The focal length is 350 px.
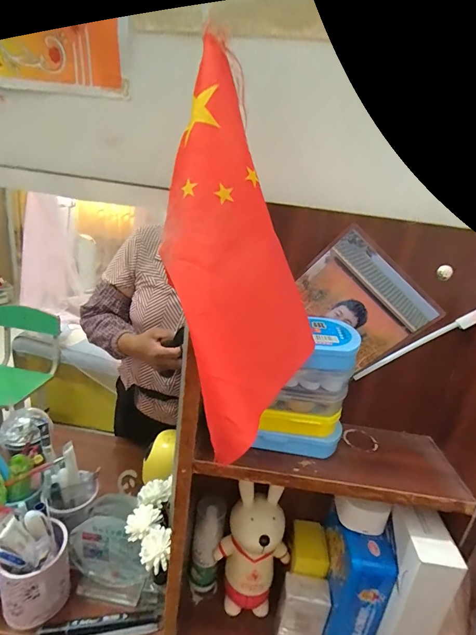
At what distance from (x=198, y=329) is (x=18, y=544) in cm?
42.1

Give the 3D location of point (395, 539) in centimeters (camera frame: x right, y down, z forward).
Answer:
(16.8, 23.7, 36.9)

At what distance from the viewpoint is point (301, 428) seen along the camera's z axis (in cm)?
35.1

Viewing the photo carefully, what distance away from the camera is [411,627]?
1.126 ft

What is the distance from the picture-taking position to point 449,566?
316 mm

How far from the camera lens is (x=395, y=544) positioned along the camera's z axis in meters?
0.37

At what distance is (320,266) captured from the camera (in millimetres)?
352

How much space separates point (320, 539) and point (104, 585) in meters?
0.33

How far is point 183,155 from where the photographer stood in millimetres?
277

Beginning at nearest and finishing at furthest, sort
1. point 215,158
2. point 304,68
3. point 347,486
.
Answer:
point 215,158, point 347,486, point 304,68

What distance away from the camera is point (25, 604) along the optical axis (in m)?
0.45

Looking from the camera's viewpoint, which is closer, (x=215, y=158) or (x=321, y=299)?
(x=215, y=158)

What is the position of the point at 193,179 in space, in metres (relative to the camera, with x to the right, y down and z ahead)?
(-0.034, -0.105, 0.262)

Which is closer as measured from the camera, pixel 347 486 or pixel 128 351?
pixel 347 486

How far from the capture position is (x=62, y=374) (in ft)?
5.62

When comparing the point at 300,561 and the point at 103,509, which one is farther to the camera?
the point at 103,509

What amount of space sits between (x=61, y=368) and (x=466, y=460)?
1.75m

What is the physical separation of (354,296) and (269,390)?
153mm

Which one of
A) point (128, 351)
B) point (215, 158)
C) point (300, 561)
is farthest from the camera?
point (128, 351)

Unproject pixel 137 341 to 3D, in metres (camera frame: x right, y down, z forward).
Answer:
(-0.204, 0.048, 0.706)

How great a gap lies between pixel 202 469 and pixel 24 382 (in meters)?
1.58

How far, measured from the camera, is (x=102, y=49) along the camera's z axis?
1.341 ft

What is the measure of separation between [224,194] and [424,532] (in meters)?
0.38
